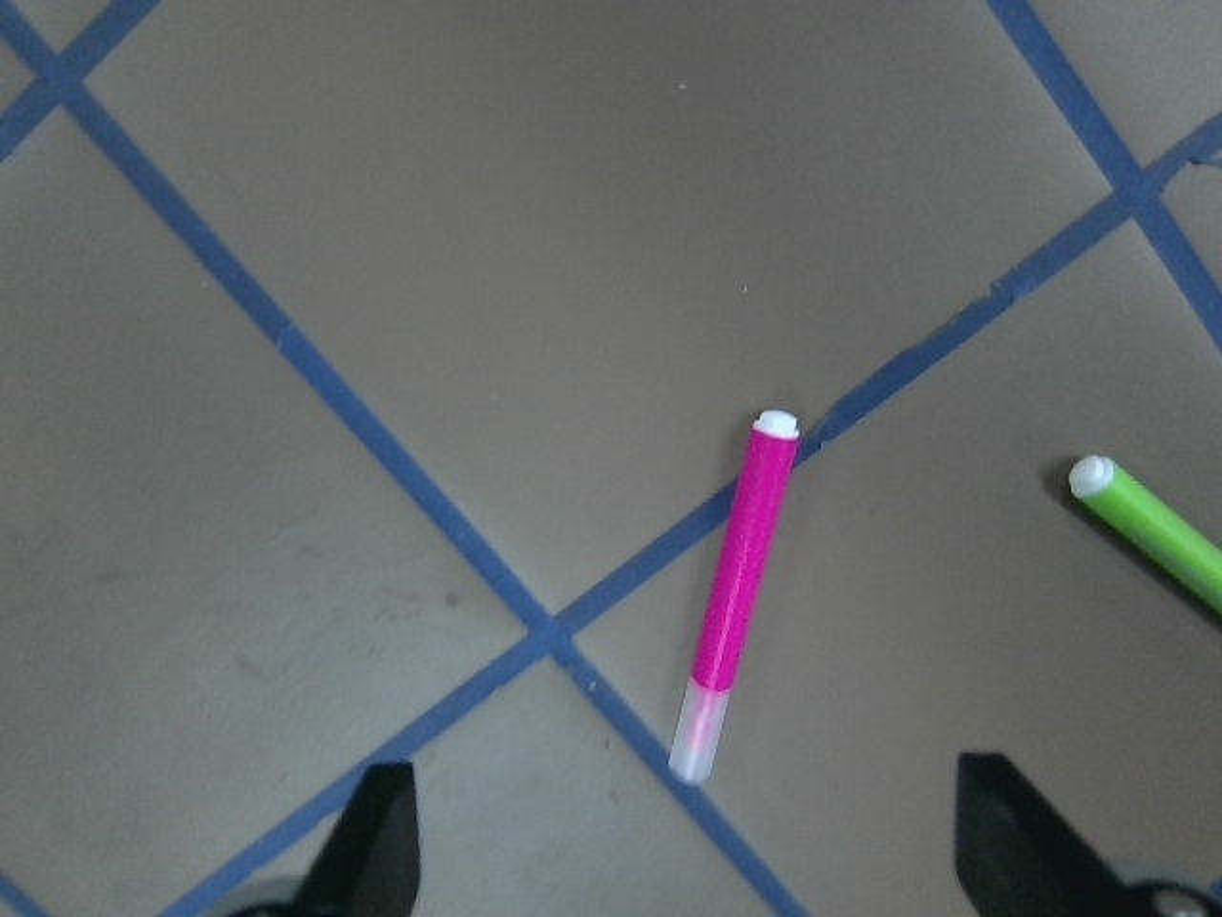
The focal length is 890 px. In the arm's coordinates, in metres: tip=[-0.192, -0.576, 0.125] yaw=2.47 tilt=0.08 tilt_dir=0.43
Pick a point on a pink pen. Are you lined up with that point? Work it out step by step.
Pink pen: pixel (774, 434)
Going straight down, the gripper lands at: (666, 553)
Offset right in the image ≈ 0.035 m
Offset up in the image ≈ 0.042 m
Image right, in the arm's axes = (cos(yaw), sin(yaw)) = (cos(2.47), sin(2.47)) = (-0.783, 0.622)
Image up, in the arm's axes = (-sin(yaw), cos(yaw)) = (-0.622, -0.783)
Move = offset right * image right + offset up * image up = 0.035 * (-0.783, 0.622) + 0.042 * (-0.622, -0.783) = (-0.054, -0.011) m
Goal = tip + move = (-0.192, -0.576) + (-0.054, -0.011) = (-0.246, -0.587) m
Length of the move = sqrt((-0.054)^2 + (-0.011)^2) = 0.055 m
Lined up (within 0.02 m)? 0.055 >= 0.02, so no
